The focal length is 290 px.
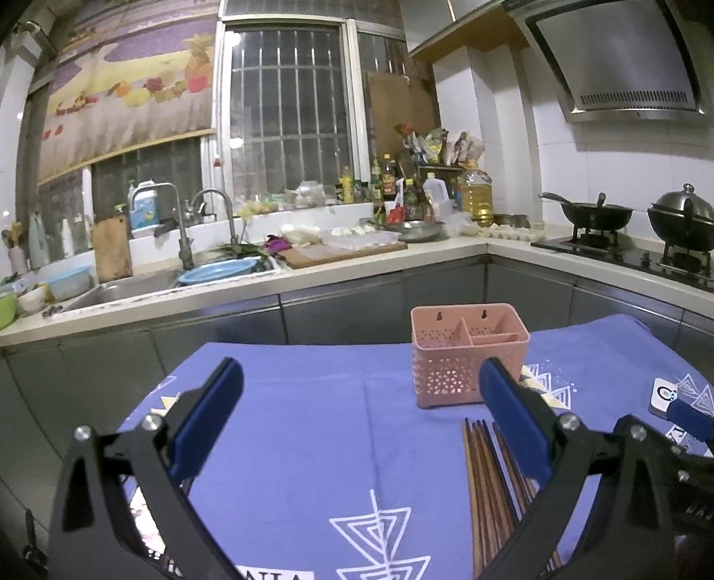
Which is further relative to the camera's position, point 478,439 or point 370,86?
point 370,86

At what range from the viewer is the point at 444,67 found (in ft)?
3.917

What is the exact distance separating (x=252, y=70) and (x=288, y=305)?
4.373 ft

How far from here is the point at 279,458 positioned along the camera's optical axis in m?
0.305

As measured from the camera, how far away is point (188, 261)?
93.1cm

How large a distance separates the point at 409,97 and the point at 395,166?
0.479m

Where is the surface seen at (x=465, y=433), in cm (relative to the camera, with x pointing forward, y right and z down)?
(32.0, 14.0, 18.6)

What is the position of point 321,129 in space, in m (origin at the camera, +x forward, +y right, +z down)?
(1.381, -0.196, -0.870)

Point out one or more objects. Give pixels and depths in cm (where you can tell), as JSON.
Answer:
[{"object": "chopsticks", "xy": [486, 494], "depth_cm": 22.6}, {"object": "holder", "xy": [467, 359], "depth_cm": 34.6}, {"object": "sink", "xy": [122, 289], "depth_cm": 81.8}, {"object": "stove", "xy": [635, 258]}, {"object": "kitchen counter", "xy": [308, 277], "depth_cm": 75.1}]

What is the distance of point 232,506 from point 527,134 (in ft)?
5.212

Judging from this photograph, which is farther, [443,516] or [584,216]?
[584,216]

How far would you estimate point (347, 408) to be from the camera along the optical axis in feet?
1.293

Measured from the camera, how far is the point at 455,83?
1.174 m

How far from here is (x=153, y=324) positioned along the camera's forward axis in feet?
2.024

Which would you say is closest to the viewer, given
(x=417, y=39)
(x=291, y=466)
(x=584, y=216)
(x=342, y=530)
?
(x=342, y=530)

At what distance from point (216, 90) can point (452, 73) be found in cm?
120.8

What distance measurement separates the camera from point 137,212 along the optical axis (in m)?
0.919

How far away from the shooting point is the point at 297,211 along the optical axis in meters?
1.200
